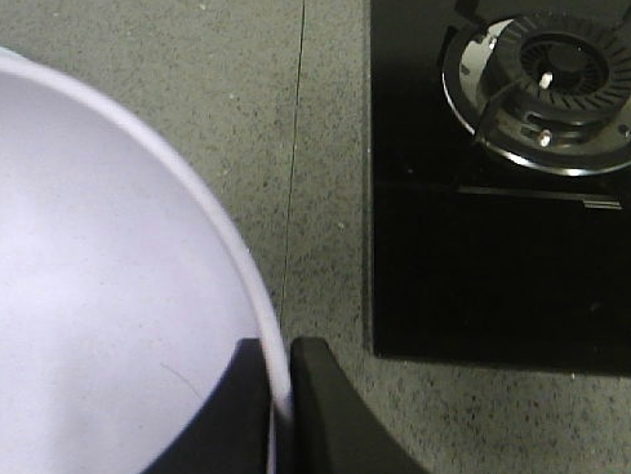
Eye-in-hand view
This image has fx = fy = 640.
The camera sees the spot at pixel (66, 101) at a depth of 0.13 metres.
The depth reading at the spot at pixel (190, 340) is 0.16 metres.
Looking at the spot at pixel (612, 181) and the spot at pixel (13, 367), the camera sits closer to the spot at pixel (13, 367).
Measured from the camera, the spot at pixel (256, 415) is 0.09 metres away.
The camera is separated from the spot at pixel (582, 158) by 0.50 metres.
